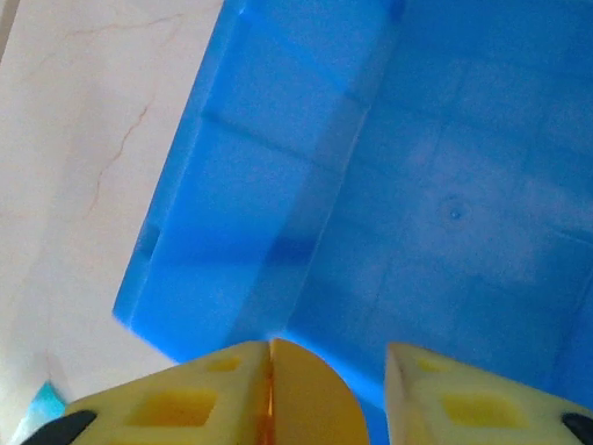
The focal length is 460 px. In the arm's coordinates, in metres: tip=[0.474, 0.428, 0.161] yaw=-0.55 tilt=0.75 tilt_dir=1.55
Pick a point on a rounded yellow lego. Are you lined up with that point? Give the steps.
Rounded yellow lego: pixel (306, 409)
Spot straight below the gripper: (329, 363)
Offset right in the picture ≈ 0.001 m
Offset up in the picture ≈ -0.007 m
Picture right, in the arm's axes = (cos(yaw), sin(yaw)) = (cos(-0.55), sin(-0.55)) = (0.853, -0.523)
Picture up, in the arm's axes = (-sin(yaw), cos(yaw)) = (0.523, 0.853)
Move = offset right × picture right + offset up × picture up = 0.001 × (0.853, -0.523) + (-0.007) × (0.523, 0.853) = (-0.003, -0.006) m
Goal = tip + move = (0.474, 0.428) + (-0.003, -0.006) = (0.471, 0.422) m
Length of the move = √((-0.003)² + (-0.006)²) = 0.007 m
Lined up (within 0.02 m)? 0.007 < 0.02, so yes
